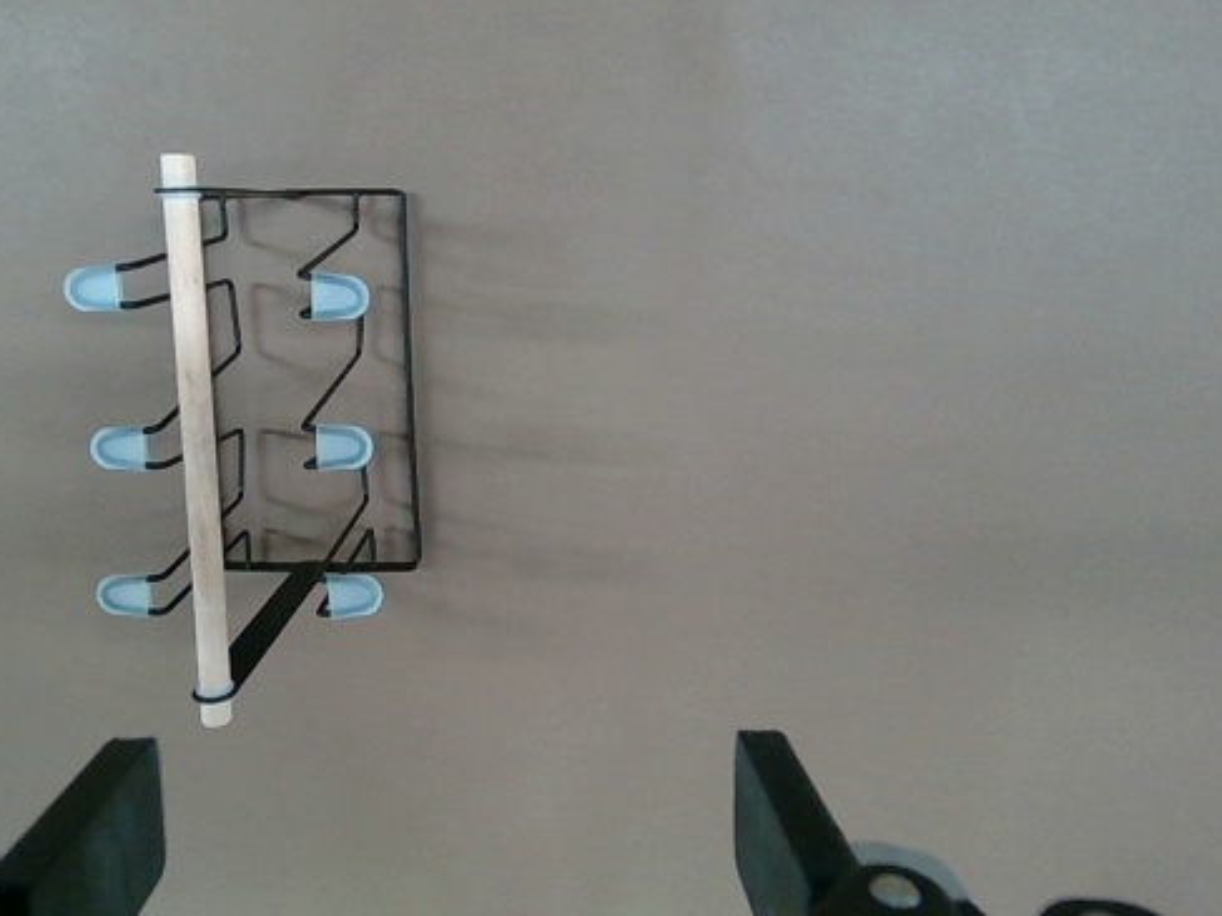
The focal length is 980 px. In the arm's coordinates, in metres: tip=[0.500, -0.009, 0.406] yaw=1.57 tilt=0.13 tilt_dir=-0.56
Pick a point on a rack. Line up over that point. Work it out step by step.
Rack: at (395, 375)
Spot straight below the gripper: (547, 349)
Offset right in the image ≈ -0.090 m
Offset up in the image ≈ -0.014 m
Image right, in the arm's axes = (cos(yaw), sin(yaw)) = (cos(1.57), sin(1.57)) = (0.001, 1.000)
Image up, in the arm's axes = (-sin(yaw), cos(yaw)) = (-1.000, 0.001)
Move = offset right × image right + offset up × image up = -0.090 × (0.001, 1.000) + (-0.014) × (-1.000, 0.001) = (0.014, -0.090) m
Goal = tip + move = (0.500, -0.009) + (0.014, -0.090) = (0.514, -0.099) m
Length of the move = √(0.014² + (-0.090)²) = 0.091 m
Already lined up (within 0.02 m)? 0.091 ≥ 0.02, so no
